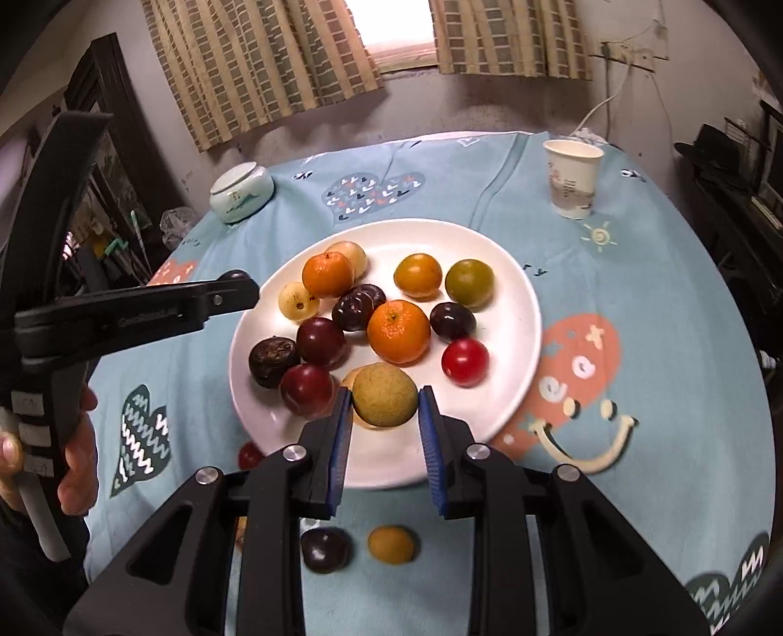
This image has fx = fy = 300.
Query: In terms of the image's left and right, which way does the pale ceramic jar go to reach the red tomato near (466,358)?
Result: Right.
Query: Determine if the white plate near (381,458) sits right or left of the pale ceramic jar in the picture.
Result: Right.
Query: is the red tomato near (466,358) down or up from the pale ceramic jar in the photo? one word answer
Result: Down.
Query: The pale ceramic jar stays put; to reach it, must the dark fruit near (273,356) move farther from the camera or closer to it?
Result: Farther.
